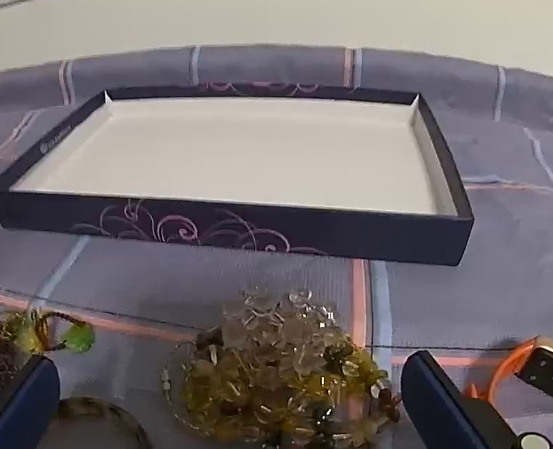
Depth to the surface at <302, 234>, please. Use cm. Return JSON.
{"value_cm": 22.0}

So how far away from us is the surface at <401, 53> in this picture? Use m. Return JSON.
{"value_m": 0.417}

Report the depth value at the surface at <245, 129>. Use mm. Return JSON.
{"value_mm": 350}

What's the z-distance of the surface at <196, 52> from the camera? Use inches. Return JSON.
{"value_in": 17.3}

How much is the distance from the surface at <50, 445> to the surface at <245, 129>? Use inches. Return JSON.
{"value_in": 11.0}

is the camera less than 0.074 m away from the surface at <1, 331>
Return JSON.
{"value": false}

